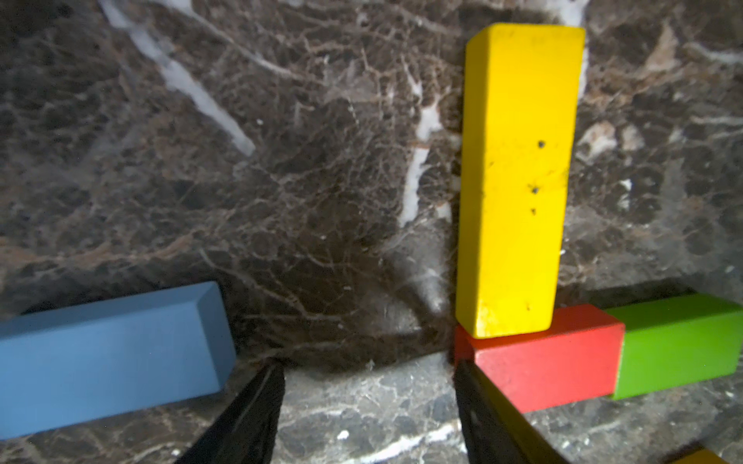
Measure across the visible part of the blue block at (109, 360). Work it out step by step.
True span ~ 3.1 cm
Edge pixels: (97, 302), (121, 413)
Span in pixels = sqrt((121 - 97)**2 + (413 - 302)**2) = 114 px
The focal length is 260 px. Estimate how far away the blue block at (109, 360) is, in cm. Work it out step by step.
Distance from the camera = focal length * true span / span in pixels = 260 * 3.1 / 114 = 7.1 cm
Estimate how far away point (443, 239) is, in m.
0.095
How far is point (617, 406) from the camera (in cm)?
12.4
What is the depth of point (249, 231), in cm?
8.4
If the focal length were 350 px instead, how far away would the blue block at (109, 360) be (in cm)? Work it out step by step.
Distance from the camera = focal length * true span / span in pixels = 350 * 3.1 / 114 = 9.5 cm
